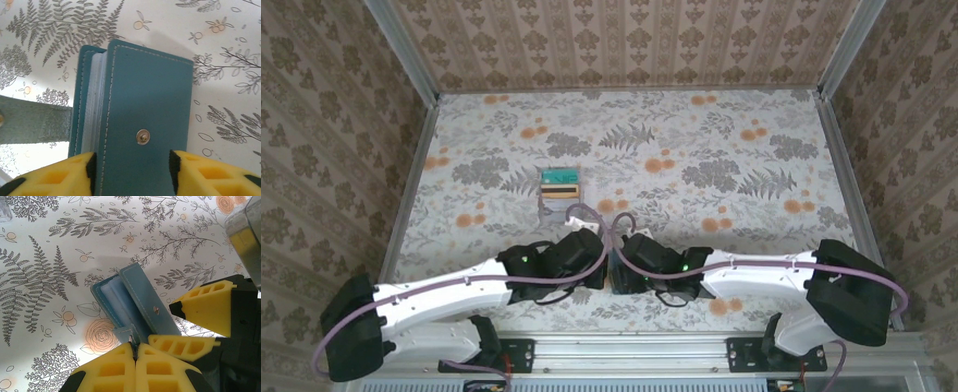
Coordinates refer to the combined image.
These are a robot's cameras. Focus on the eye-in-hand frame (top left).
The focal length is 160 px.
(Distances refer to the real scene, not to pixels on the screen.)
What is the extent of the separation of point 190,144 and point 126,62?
81 mm

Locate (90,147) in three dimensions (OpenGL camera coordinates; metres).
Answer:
(-0.023, -0.028, -0.089)

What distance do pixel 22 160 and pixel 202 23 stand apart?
0.229m

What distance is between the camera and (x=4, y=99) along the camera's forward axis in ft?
0.198

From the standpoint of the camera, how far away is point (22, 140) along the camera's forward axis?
0.071 metres

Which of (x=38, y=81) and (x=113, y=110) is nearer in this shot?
(x=113, y=110)

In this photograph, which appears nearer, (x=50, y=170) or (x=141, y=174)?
(x=50, y=170)

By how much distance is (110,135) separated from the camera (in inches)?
3.31

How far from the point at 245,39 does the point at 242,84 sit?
33mm

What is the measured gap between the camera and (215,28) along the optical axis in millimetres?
121

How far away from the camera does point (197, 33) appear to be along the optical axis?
0.410 feet

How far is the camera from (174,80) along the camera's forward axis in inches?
4.11

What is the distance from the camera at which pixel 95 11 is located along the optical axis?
0.157m

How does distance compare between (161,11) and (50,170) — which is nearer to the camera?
(50,170)

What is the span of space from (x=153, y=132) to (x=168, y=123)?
0.044 ft

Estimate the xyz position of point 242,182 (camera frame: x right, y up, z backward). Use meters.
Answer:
(0.041, -0.031, -0.058)

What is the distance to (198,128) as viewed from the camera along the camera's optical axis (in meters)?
0.121

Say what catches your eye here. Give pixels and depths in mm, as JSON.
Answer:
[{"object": "dark teal card holder", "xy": [148, 102], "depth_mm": 95}]
